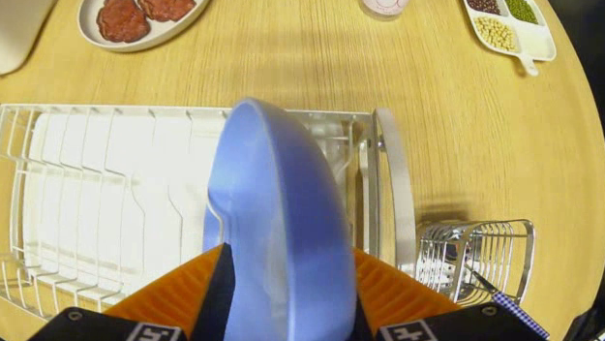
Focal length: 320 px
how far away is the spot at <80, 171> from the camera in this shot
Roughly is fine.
28 cm
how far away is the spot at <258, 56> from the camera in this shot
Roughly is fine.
31 cm
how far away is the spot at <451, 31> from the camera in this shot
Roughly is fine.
32 cm
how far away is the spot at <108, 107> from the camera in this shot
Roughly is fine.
27 cm
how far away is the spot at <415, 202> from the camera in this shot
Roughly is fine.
29 cm
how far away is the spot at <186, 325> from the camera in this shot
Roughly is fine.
8 cm
